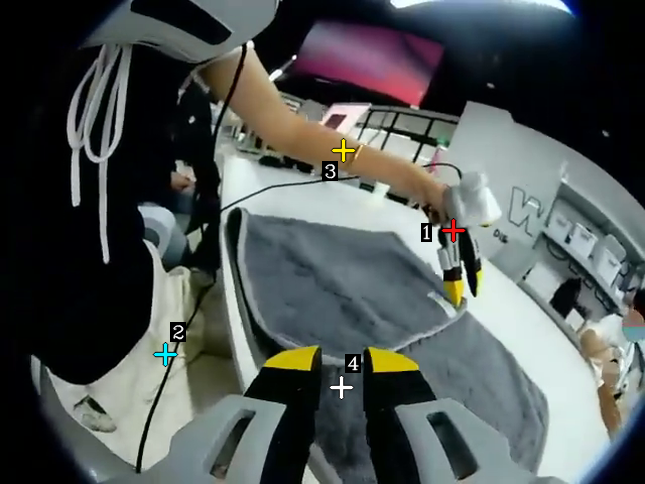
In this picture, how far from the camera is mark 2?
approximately 18.6 cm
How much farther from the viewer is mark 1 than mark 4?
approximately 16.5 cm
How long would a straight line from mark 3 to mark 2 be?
approximately 41.0 cm
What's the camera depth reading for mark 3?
approximately 33.6 cm
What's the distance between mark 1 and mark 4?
approximately 27.3 cm
